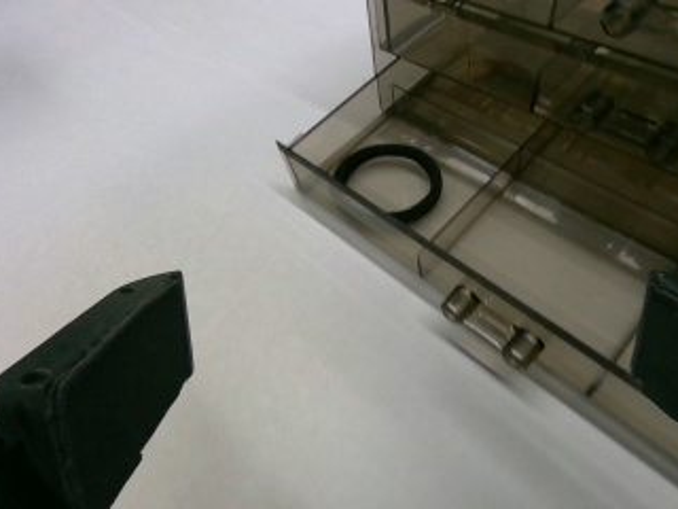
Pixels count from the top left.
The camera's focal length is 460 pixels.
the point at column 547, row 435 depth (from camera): 5.7 in
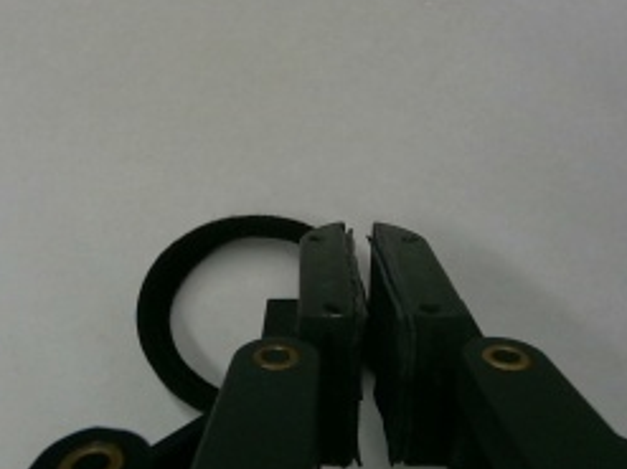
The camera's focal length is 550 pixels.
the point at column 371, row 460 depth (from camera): 3.5 in
